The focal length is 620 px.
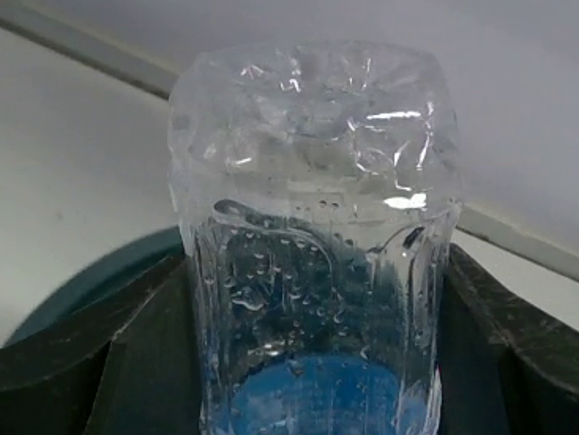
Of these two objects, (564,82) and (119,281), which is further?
(564,82)

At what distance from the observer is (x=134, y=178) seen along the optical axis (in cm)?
53.7

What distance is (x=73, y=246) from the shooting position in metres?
0.504

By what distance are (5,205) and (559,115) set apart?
1.456 ft

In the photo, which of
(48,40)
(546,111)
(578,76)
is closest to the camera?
(578,76)

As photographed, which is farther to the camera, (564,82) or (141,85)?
(141,85)

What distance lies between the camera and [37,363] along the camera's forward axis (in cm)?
8.2

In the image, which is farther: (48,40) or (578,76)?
(48,40)

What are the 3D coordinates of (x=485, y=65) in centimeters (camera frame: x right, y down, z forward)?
(14.9, -11.6, 45.5)

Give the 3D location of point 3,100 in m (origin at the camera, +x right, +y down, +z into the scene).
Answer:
(-0.235, -0.098, 0.527)

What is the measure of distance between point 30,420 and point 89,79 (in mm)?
532

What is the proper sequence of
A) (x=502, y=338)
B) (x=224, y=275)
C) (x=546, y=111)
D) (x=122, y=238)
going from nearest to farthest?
(x=502, y=338), (x=224, y=275), (x=546, y=111), (x=122, y=238)

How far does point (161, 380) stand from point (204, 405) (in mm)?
30

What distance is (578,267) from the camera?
649 millimetres

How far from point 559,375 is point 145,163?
506 mm

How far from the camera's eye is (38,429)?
66 millimetres

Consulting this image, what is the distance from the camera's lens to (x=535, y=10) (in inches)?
15.55

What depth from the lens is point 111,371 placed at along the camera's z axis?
3.31 inches

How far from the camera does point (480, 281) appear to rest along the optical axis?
11.1 centimetres

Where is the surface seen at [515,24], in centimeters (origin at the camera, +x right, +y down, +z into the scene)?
(15.7, -13.5, 41.1)

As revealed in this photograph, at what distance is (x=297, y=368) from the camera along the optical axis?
0.435 ft

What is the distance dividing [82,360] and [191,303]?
1.65 inches
